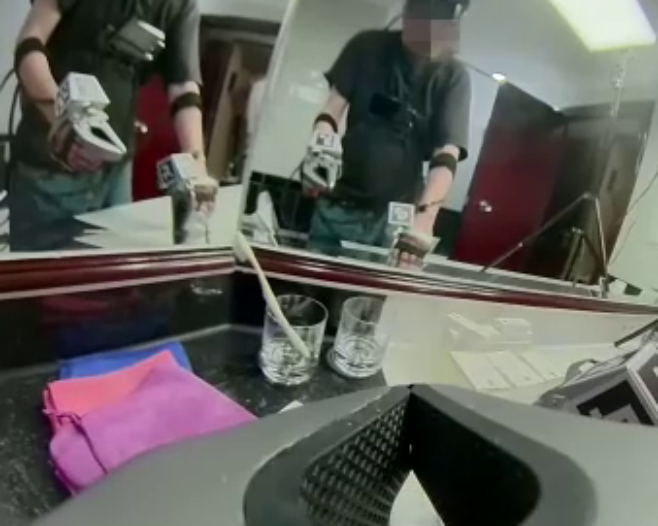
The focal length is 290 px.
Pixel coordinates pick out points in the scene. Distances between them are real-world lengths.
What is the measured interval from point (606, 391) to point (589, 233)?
93.0cm

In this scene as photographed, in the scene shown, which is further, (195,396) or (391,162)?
(391,162)

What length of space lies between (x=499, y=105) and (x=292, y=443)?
208.8cm

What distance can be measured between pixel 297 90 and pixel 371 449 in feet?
6.091

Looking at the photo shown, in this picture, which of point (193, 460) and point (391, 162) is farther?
point (391, 162)

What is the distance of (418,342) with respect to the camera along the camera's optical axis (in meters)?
0.493

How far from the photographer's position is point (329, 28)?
1.467 meters

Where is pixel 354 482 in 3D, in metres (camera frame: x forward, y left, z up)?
(0.077, -0.004, -0.065)

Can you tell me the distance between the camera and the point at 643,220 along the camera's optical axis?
0.961m

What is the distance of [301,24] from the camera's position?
1.447m

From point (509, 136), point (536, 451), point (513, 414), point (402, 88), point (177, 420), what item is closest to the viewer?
point (536, 451)

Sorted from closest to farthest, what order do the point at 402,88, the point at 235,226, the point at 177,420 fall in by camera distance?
the point at 177,420
the point at 235,226
the point at 402,88

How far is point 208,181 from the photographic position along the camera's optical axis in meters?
0.368

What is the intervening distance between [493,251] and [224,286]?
1929 mm

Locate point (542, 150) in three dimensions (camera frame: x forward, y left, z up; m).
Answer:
(1.624, -1.498, 0.812)

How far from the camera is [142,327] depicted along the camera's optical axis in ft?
1.204

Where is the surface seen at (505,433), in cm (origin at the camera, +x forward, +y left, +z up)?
(6.3, -4.4, -4.7)

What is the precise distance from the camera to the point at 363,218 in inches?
41.65

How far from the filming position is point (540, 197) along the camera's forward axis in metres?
1.742

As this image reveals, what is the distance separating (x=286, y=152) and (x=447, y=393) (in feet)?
5.879

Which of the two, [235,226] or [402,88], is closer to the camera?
[235,226]

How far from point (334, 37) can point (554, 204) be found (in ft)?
6.475

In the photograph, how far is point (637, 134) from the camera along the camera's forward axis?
0.985 meters
